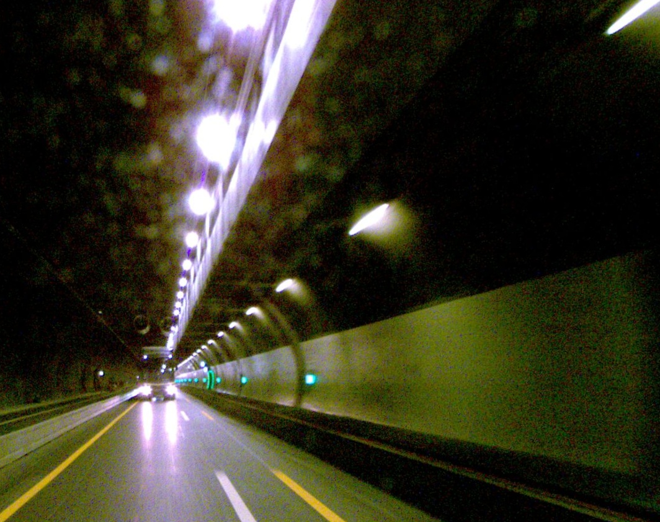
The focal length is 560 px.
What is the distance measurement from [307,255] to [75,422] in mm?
9073

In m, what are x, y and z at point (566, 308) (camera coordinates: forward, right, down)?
(10.32, 3.50, 0.83)

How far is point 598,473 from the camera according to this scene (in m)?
9.12

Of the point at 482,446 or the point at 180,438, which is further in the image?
the point at 180,438

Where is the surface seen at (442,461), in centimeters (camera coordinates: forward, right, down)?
(1036, 191, 348)

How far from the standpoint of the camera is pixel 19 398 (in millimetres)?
34063

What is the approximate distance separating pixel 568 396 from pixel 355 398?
10078 millimetres

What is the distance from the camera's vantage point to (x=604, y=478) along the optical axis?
29.5 feet

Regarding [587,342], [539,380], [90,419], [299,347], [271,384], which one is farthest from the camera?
[271,384]

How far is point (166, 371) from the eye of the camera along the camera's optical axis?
1563 inches

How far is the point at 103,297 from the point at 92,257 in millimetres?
13098

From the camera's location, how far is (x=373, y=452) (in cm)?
1206

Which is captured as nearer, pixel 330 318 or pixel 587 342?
pixel 587 342

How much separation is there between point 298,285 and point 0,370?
21.3 meters

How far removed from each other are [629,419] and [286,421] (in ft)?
40.0

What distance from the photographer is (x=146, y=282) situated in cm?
3619

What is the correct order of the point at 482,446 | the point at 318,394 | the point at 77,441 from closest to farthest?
the point at 482,446, the point at 77,441, the point at 318,394

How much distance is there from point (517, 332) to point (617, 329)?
7.40ft

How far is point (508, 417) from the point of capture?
455 inches

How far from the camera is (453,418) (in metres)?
13.3

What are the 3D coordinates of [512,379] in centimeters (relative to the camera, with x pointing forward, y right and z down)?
(1165, 322, 224)

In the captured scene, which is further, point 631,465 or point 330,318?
point 330,318

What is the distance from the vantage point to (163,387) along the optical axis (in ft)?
129
